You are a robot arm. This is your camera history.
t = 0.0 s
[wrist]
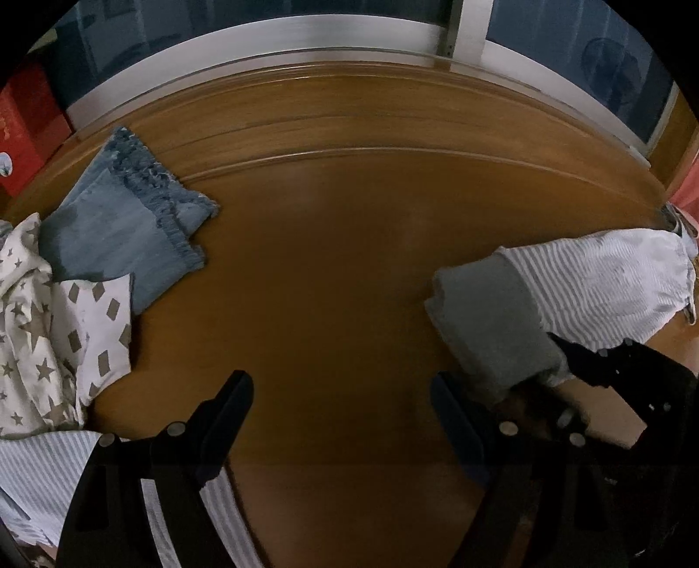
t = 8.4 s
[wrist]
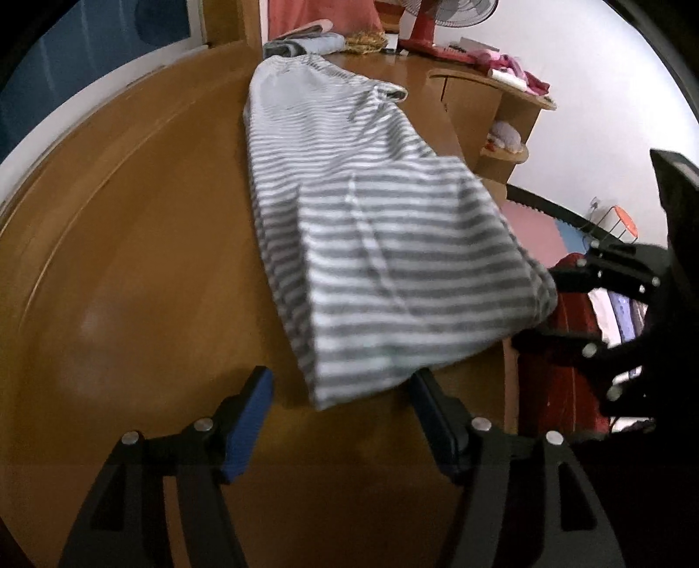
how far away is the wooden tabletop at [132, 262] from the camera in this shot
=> 17.0 cm
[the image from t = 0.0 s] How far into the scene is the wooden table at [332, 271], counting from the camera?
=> 16.8 cm
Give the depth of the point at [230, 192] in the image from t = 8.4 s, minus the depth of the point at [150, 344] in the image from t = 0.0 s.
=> 5.7 cm
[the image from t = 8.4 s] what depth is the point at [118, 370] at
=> 13.0 cm
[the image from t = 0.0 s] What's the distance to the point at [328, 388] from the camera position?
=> 13.8 cm
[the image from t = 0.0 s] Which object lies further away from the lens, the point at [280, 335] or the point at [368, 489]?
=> The point at [280, 335]
